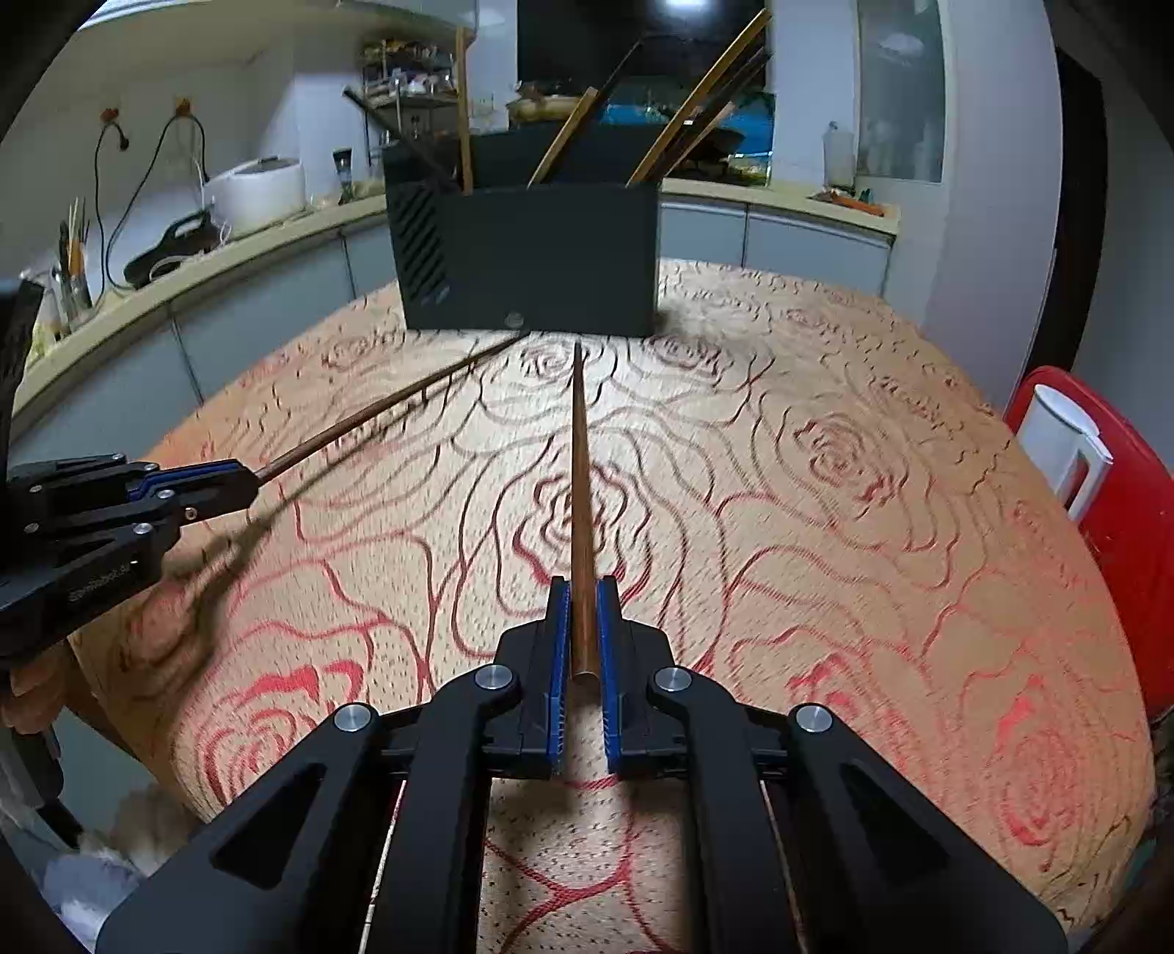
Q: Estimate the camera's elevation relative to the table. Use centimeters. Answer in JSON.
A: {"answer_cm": 12.5}
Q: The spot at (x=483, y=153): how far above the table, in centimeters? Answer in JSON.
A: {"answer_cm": 14.3}
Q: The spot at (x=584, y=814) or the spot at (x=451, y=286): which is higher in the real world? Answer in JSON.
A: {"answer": "spot at (x=451, y=286)"}
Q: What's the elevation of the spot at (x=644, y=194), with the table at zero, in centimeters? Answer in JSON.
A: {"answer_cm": 10.7}
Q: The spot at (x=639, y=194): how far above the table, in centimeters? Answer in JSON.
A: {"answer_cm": 10.7}
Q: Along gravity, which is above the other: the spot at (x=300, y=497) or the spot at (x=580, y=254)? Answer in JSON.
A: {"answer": "spot at (x=580, y=254)"}
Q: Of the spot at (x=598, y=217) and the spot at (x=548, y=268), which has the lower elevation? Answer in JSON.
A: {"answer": "spot at (x=548, y=268)"}
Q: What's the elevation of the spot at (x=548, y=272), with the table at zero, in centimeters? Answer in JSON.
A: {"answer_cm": 4.8}
